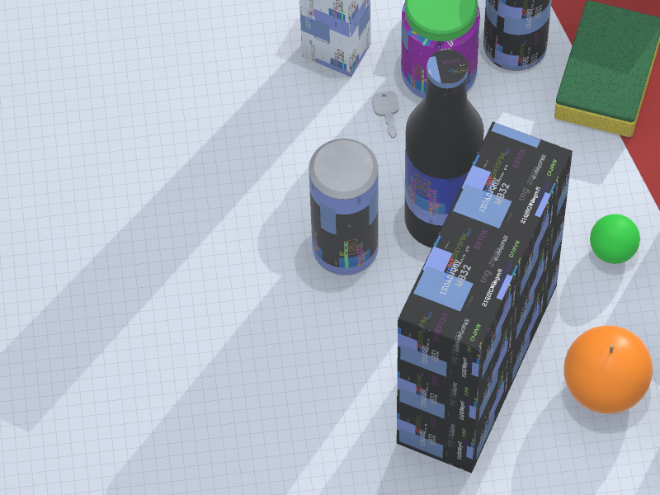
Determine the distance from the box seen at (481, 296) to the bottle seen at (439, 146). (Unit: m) Roughly 0.17 m in a straight line.
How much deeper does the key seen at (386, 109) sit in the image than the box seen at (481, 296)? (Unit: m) The key seen at (386, 109) is 0.32 m farther back.
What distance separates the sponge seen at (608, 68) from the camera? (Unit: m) 2.37 m, roughly.
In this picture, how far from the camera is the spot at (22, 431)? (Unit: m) Maybe 2.26 m.
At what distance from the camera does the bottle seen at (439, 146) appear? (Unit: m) I'd say 2.20 m.
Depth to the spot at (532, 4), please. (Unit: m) That's 2.32 m.
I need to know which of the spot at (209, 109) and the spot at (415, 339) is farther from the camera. It's the spot at (209, 109).
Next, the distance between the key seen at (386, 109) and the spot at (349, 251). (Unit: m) Just about 0.16 m.
